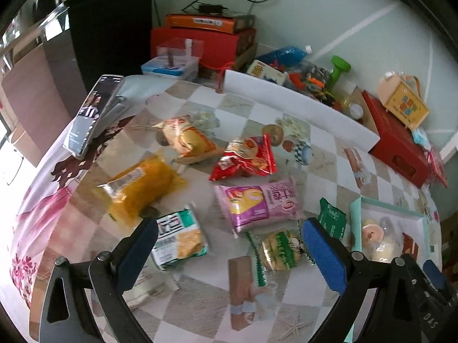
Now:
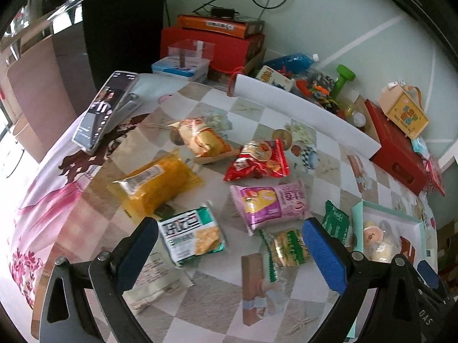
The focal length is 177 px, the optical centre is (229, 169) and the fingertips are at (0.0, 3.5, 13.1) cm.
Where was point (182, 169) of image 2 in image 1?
[165, 170]
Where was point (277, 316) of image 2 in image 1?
[267, 321]
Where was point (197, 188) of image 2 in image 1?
[182, 189]
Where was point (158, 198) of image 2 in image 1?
[140, 200]
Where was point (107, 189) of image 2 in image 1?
[93, 194]
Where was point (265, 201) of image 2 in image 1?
[251, 201]
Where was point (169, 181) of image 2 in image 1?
[151, 183]
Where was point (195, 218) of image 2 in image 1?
[177, 221]
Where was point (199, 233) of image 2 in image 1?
[181, 236]
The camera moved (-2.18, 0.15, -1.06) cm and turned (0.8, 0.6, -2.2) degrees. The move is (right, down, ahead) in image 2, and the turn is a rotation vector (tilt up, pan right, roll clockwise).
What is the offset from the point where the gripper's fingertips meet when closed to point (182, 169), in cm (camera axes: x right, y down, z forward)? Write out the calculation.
Same point in image 1: (165, 170)
Lens distortion: too large to triangulate
Estimated depth ≈ 20.8 cm
Right of the camera = (x - centre x) · depth / focal length = (182 - 229) · 20.8 / 177 = -5.5 cm
Down from the camera = (y - centre y) · depth / focal length = (169 - 169) · 20.8 / 177 = 0.0 cm
From the fingertips = (right, down, depth) - fingertips = (-5.5, 0.0, 20.8) - (0.0, 3.5, 13.1) = (-5.5, -3.5, 7.7) cm
Between the fingers? no
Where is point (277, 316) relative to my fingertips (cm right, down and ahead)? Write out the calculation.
Same point in image 1: (267, 321)
Lens distortion: too large to triangulate
Estimated depth ≈ 15.4 cm
Right of the camera ≈ 5.9 cm
Down from the camera ≈ 18.0 cm
From the fingertips = (right, down, depth) - fingertips = (5.9, 18.0, 15.4) - (0.0, 3.5, 13.1) = (5.9, 14.5, 2.3) cm
Between the fingers? no
